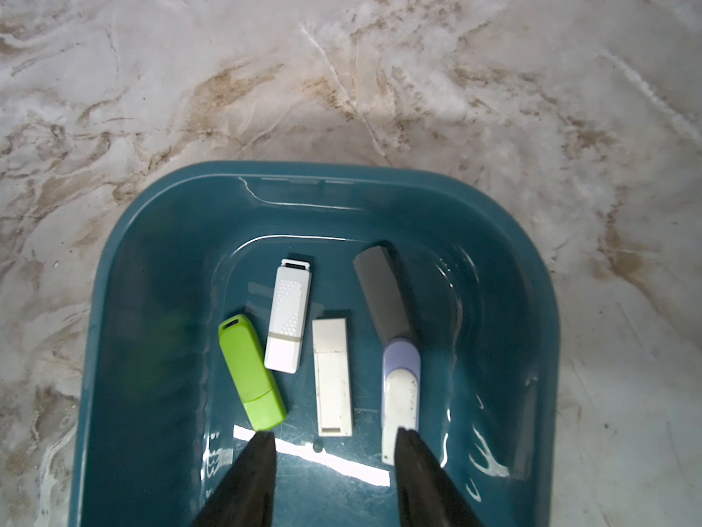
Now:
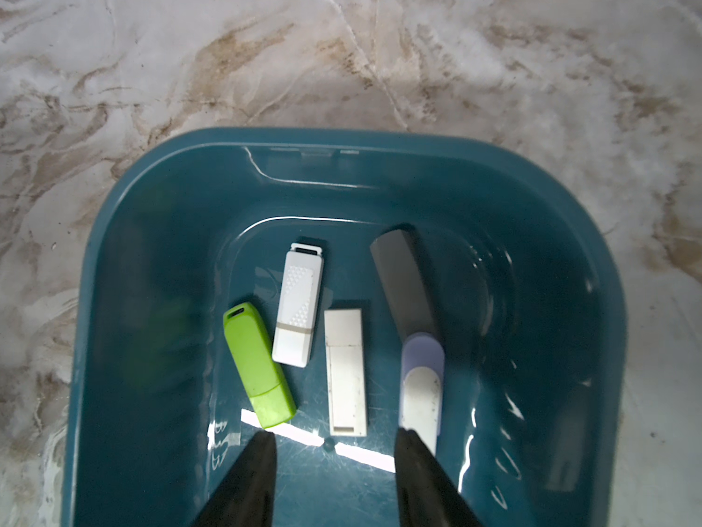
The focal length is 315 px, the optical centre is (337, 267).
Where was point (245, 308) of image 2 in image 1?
[239, 320]
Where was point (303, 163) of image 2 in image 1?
[292, 190]
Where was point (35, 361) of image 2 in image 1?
[35, 375]
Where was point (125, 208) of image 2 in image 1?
[134, 230]
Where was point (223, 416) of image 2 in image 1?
[217, 423]
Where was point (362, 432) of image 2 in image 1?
[348, 432]
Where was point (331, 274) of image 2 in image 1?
[318, 286]
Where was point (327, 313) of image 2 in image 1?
[315, 322]
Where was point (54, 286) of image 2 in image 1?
[55, 303]
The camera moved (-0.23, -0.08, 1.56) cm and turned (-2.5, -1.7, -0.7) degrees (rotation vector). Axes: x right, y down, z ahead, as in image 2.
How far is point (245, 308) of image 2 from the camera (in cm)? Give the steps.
Match in image 1: (239, 320)
Lens distortion: small
Without the rotation = (239, 320) rotated by (2.5, 1.7, 0.7) degrees = (249, 304)
Shift in x = 249 − 245 = 4 px, too small to triangulate
Estimated depth ≈ 15.7 cm
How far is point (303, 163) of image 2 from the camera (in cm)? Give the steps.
Match in image 1: (292, 190)
Lens distortion: small, but non-square pixels can throw off triangulation
Estimated depth ≈ 10.2 cm
